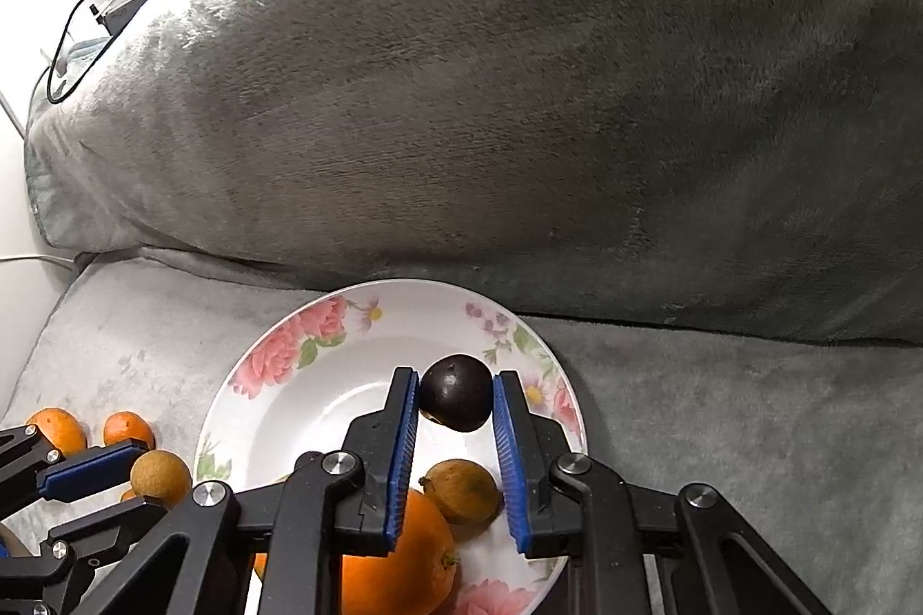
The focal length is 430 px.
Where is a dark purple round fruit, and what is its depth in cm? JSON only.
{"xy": [457, 393], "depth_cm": 11.6}
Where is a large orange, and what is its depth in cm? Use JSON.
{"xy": [400, 571], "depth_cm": 10.1}
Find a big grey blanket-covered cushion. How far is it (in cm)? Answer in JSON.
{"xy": [586, 82], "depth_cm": 11.1}
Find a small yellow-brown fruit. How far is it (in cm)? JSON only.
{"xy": [459, 488], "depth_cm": 14.0}
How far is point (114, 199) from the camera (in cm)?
26.6
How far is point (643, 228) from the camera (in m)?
0.15
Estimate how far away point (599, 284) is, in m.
0.18
